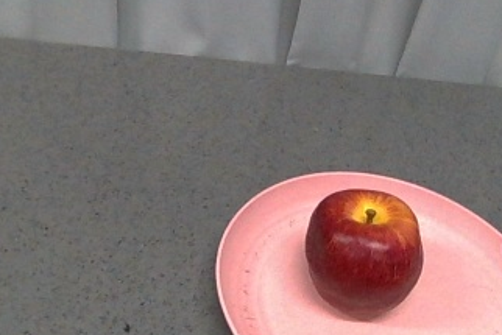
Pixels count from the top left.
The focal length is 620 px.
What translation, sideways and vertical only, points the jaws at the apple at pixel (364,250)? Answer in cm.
10.2 cm to the right, 20.3 cm down
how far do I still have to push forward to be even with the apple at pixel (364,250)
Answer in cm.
21.5 cm
